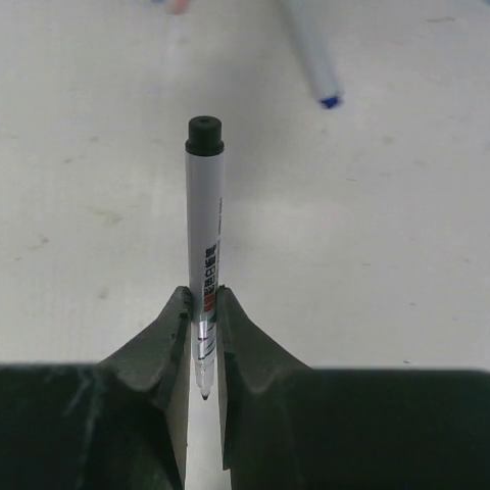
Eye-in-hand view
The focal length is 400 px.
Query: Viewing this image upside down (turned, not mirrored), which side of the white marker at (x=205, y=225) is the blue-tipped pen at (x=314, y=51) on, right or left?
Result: left
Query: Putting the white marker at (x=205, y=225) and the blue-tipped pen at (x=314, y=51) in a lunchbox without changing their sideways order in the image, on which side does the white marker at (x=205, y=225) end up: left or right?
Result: left
